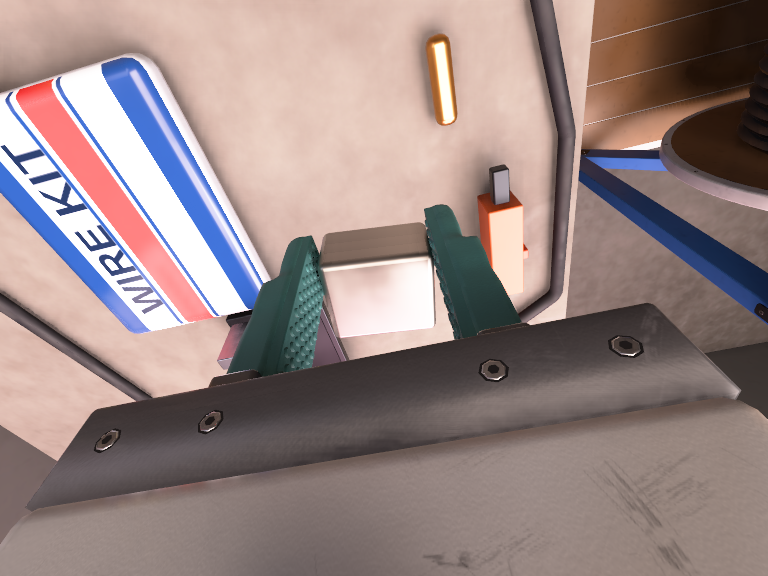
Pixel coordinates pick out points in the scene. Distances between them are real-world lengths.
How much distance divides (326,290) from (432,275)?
4.2 centimetres

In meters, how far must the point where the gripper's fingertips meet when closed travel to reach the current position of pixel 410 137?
0.233

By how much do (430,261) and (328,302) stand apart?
0.145ft

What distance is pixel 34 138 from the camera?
0.300 m

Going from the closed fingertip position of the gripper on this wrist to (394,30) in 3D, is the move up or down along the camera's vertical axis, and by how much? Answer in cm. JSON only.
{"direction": "up", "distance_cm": 19.2}

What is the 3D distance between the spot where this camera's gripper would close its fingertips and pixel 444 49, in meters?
0.225

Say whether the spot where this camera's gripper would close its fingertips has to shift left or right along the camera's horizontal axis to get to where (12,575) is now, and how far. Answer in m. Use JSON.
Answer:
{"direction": "left", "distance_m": 0.047}

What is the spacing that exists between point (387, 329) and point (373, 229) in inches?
1.70

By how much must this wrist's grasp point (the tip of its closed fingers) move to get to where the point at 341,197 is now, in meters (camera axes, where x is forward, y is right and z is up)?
(0.228, -0.040, 0.076)

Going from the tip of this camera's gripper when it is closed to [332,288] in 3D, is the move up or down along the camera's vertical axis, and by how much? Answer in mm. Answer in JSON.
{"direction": "down", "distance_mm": 19}

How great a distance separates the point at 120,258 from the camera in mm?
371

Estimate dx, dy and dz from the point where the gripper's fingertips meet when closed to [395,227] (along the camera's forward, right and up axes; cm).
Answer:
(0.1, 1.0, 0.6)

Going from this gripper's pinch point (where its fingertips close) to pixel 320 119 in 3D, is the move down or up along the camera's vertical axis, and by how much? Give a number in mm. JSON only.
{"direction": "up", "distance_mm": 136}

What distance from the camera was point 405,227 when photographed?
152 millimetres

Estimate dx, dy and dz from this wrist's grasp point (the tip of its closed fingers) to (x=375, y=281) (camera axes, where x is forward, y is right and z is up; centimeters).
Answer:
(-1.1, 0.1, -1.7)

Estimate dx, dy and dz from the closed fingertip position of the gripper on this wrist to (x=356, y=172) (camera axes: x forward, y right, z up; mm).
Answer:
(213, -23, 97)

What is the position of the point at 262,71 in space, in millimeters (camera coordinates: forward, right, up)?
(308, -104, 185)

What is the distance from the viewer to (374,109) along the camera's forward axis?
33.0 centimetres

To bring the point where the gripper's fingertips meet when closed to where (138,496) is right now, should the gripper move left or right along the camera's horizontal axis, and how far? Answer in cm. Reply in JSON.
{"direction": "left", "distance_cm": 3.3}

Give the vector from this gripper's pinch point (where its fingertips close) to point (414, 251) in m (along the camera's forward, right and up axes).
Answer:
(-0.016, 0.016, -0.006)
